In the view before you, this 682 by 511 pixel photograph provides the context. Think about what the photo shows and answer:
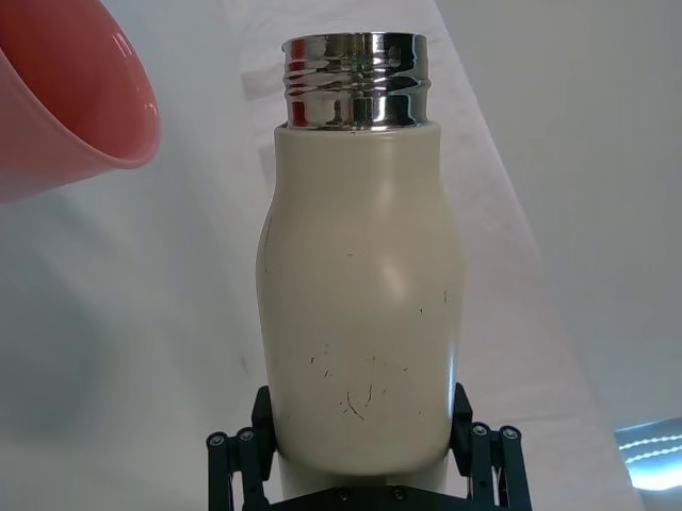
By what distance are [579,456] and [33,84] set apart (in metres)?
0.56

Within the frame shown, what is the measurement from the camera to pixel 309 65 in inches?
4.25

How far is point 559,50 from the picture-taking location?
0.61m

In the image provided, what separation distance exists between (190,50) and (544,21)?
1.660 feet

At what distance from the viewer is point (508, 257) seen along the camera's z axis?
519 mm

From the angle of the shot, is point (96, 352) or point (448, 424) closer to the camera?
point (448, 424)

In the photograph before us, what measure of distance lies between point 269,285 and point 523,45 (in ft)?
2.16

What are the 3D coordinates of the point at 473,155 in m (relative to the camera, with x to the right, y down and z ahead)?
(0.172, -0.142, 0.557)

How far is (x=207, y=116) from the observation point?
0.44 metres

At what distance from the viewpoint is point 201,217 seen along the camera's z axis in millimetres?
352

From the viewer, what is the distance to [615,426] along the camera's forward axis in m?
0.63

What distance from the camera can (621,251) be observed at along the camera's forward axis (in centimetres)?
60.2

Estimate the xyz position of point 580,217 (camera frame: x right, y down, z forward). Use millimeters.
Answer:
(342, -65, 606)

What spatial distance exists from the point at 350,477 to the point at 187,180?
284 mm

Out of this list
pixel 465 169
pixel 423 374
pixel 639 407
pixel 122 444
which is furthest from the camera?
pixel 639 407

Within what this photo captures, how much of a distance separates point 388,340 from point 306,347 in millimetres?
25

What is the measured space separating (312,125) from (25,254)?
15.0 cm

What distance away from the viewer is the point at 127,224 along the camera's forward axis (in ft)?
0.83

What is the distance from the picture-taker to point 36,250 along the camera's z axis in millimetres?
185

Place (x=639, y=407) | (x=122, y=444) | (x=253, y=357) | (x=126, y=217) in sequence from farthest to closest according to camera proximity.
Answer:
(x=639, y=407)
(x=253, y=357)
(x=126, y=217)
(x=122, y=444)

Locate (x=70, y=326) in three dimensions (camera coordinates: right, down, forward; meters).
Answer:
(-0.125, 0.029, 0.190)

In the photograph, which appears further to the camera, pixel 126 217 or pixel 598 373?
pixel 598 373
